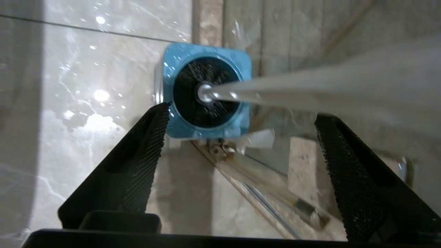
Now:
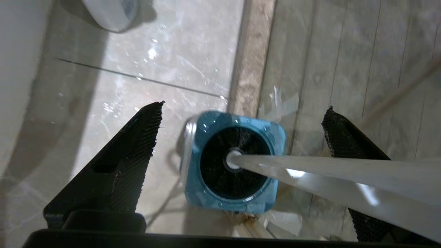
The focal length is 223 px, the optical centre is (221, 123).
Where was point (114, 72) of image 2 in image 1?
[62, 25]
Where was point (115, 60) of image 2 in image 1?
[59, 11]
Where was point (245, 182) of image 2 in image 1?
[219, 112]
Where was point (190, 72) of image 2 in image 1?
[147, 19]
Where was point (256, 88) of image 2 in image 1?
[218, 29]
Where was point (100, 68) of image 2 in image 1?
[44, 21]
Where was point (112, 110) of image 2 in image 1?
[69, 68]
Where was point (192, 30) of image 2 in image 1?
out of view
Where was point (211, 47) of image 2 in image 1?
out of view
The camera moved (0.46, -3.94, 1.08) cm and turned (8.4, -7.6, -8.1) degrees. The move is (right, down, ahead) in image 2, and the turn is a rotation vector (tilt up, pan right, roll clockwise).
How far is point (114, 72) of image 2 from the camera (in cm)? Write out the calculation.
Match in image 1: (62, 25)
Lens distortion: small
With the camera's turn undone = (62, 25) rotated by (-8.4, 7.6, 8.1) degrees = (121, 51)
Parallax in y = 51 - 72 = -21 px
Pixels from centre = 51 - 123 = -72 px
Depth = (focal length * move down - pixels from centre * move ahead) / parallax = (223 * (-3.94) - (-72) * 1.08) / (-21) = (-878.62 - (-77.76)) / (-21) = -800.86 / (-21) = 38.1 cm
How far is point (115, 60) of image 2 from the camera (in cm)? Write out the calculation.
Match in image 1: (59, 11)
Lens distortion: small
With the camera's turn undone = (59, 11) rotated by (-8.4, 7.6, 8.1) degrees = (121, 39)
Parallax in y = 39 - 60 = -21 px
Pixels from centre = 39 - 123 = -84 px
Depth = (focal length * move down - pixels from centre * move ahead) / parallax = (223 * (-3.94) - (-84) * 1.08) / (-21) = (-878.62 - (-90.72)) / (-21) = -787.9 / (-21) = 37.5 cm
